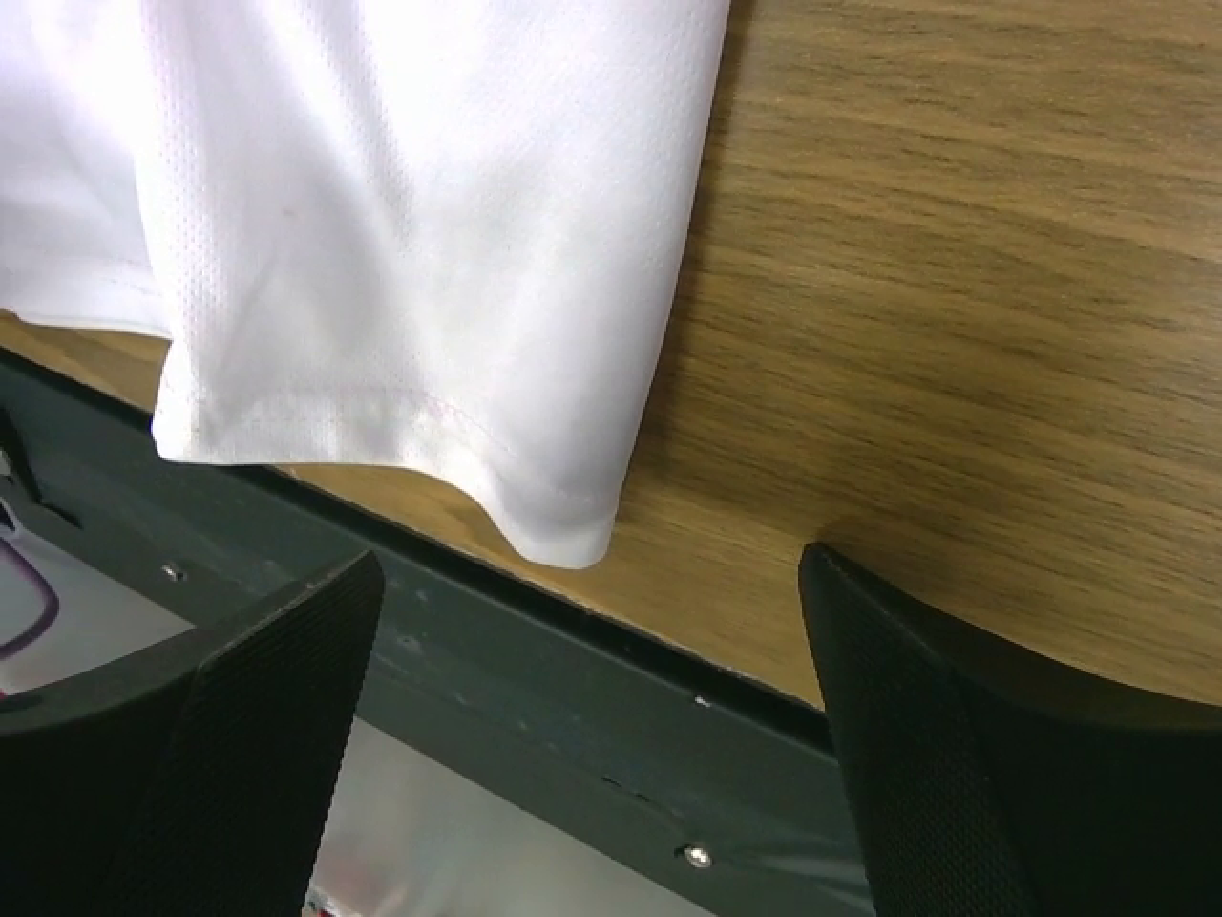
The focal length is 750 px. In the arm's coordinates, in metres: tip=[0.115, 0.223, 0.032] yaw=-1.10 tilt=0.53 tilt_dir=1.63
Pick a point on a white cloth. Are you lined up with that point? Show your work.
White cloth: at (396, 218)
Going straight down, the gripper lands at: (612, 527)
Offset right in the picture ~ -0.048 m
Offset up in the picture ~ 0.056 m
Picture right, in the arm's axes = (cos(yaw), sin(yaw)) = (cos(-1.10), sin(-1.10)) = (0.454, -0.891)
Picture up, in the arm's axes = (-sin(yaw), cos(yaw)) = (0.891, 0.454)
Move = offset right * picture right + offset up * picture up = -0.048 * (0.454, -0.891) + 0.056 * (0.891, 0.454) = (0.028, 0.068) m
Target = tip + move = (0.115, 0.223) + (0.028, 0.068) = (0.143, 0.291) m
Length of the move = sqrt(0.028**2 + 0.068**2) = 0.074 m
Lined up (within 0.02 m)? 0.074 >= 0.02, so no
